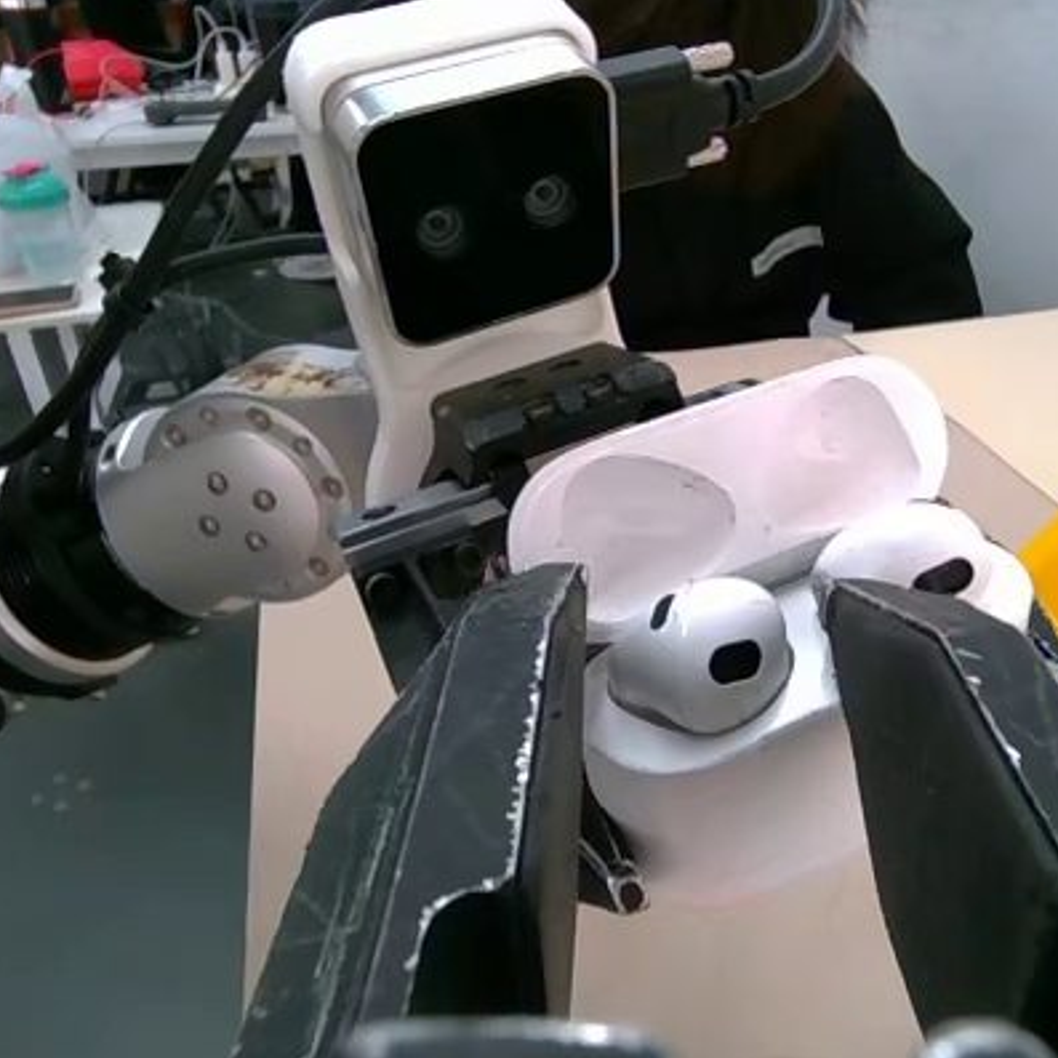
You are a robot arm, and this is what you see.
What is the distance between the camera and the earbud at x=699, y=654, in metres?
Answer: That's 0.106 metres.
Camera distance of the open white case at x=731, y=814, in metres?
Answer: Approximately 0.111 metres.
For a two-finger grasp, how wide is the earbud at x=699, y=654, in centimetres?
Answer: 1.8 centimetres
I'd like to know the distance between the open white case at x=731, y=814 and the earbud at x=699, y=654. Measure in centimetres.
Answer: ~1.8 centimetres
